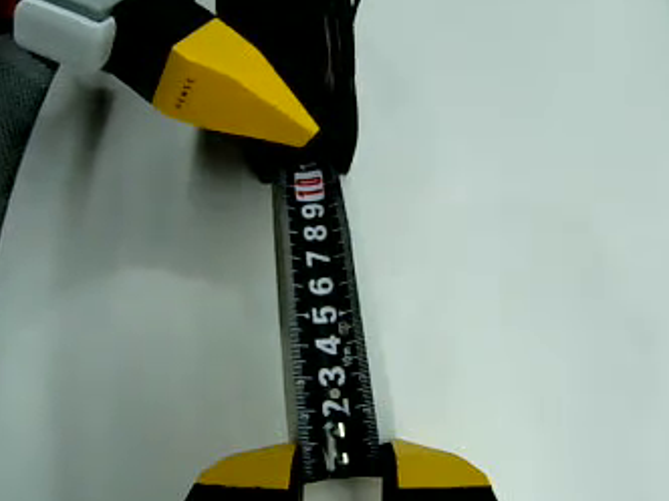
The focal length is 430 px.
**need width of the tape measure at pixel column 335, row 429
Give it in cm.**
It measures about 2.3 cm.

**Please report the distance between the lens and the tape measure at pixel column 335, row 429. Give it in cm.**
10.8 cm.

